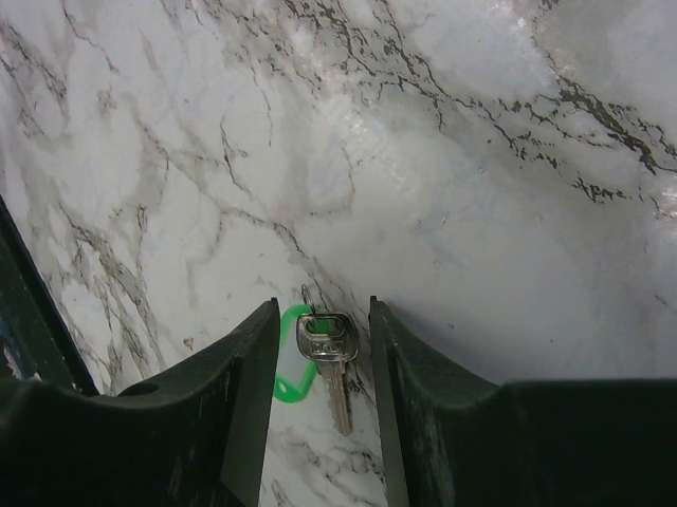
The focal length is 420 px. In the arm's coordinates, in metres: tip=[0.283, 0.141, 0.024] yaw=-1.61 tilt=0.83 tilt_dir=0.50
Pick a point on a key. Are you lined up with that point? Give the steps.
Key: pixel (325, 335)
Going straight down, the gripper lands at: (341, 301)
Offset right in the image ≈ -0.004 m
Offset up in the image ≈ -0.013 m
Image right, in the arm's axes = (cos(yaw), sin(yaw)) = (cos(-1.61), sin(-1.61)) = (-0.039, -0.999)
Image up, in the arm's axes = (-sin(yaw), cos(yaw)) = (0.999, -0.039)
Move = offset right × image right + offset up × image up = -0.004 × (-0.039, -0.999) + (-0.013) × (0.999, -0.039) = (-0.013, 0.005) m
Goal = tip + move = (0.283, 0.141) + (-0.013, 0.005) = (0.270, 0.146) m
Length of the move = √((-0.013)² + 0.005²) = 0.014 m
Lined up (within 0.02 m)? 0.014 < 0.02, so yes
